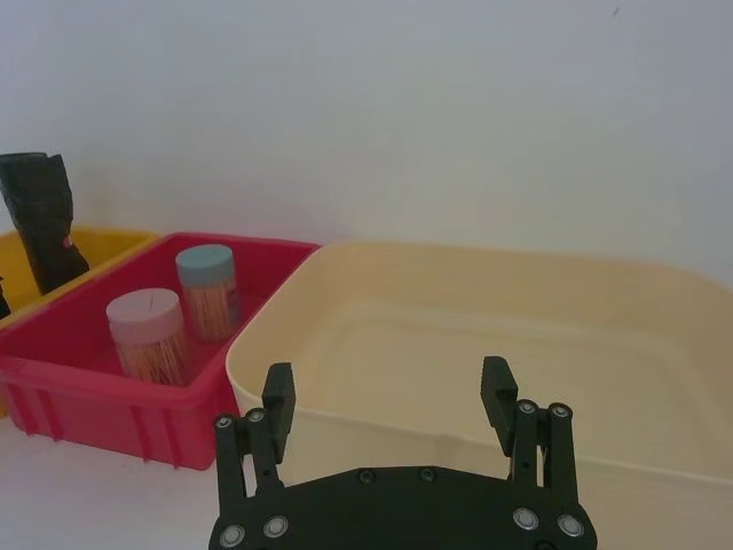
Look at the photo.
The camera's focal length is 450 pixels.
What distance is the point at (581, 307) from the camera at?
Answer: 43.2 centimetres
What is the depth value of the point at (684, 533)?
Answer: 20.5 centimetres
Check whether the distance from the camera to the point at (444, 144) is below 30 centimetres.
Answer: no
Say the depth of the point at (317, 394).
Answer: 36.7 centimetres
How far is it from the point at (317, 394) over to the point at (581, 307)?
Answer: 26.3 centimetres
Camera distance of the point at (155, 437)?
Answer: 29.0 centimetres
